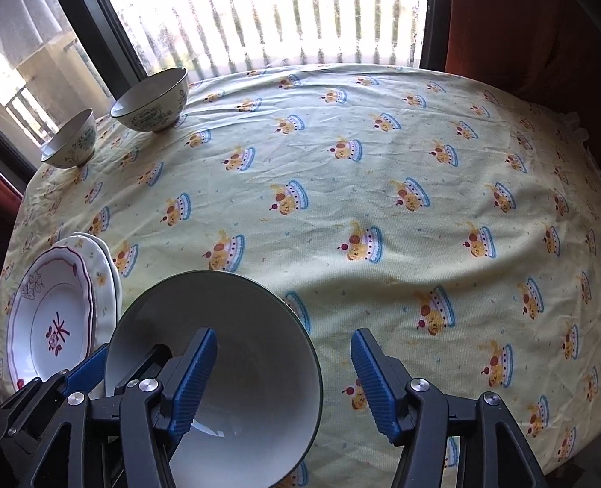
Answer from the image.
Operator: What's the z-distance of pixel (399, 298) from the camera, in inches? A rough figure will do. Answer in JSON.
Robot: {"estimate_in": 8}
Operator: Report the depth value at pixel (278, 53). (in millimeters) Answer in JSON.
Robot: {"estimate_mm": 1641}
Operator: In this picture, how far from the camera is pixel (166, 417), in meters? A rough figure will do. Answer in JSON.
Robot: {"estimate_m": 0.06}
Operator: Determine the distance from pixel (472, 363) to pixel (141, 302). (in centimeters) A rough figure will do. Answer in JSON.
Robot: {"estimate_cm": 24}
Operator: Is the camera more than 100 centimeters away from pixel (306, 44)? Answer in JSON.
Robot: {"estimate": true}
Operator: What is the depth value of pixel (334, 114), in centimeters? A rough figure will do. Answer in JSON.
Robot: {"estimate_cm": 30}
